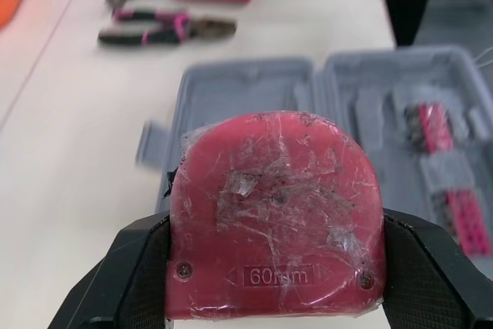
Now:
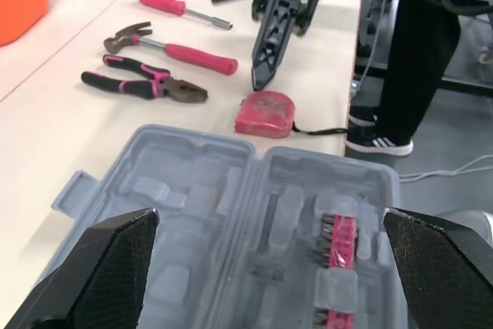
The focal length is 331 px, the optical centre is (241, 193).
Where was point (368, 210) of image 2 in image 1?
[447, 93]
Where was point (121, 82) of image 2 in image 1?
[143, 34]
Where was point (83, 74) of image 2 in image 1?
[100, 35]
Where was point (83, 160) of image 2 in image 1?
[136, 118]
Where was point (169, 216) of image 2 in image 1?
hidden
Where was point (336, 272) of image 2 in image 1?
[440, 156]
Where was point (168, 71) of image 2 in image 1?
[187, 11]
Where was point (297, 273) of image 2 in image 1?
[399, 168]
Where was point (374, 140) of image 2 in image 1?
hidden
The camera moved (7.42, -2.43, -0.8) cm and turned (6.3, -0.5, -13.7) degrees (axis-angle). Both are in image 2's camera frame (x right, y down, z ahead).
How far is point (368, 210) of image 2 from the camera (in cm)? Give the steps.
Same point in image 1: (447, 93)
Lens distortion: small
Corrected for the turn = (447, 93) rotated by (-6.3, 0.5, 13.7) degrees = (461, 182)
Shift in x = 461 - 368 = 93 px
Pixels from centre = 461 - 241 = 220 px
Depth = (focal length * move right - pixels from centre * move ahead) / shift = (331 * 7.42 - 220 * (-0.8)) / 93 = (2456.02 - (-176)) / 93 = 2632.02 / 93 = 28.3 cm
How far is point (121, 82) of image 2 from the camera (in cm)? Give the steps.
Same point in image 1: (143, 34)
Lens distortion: small
Corrected for the turn = (143, 34) rotated by (-6.3, 0.5, 13.7) degrees = (185, 60)
Shift in x = 185 - 121 = 64 px
Pixels from centre = 185 - 241 = -56 px
Depth = (focal length * move right - pixels from centre * move ahead) / shift = (331 * 7.42 - (-56) * (-0.8)) / 64 = (2456.02 - 44.8) / 64 = 2411.22 / 64 = 37.7 cm
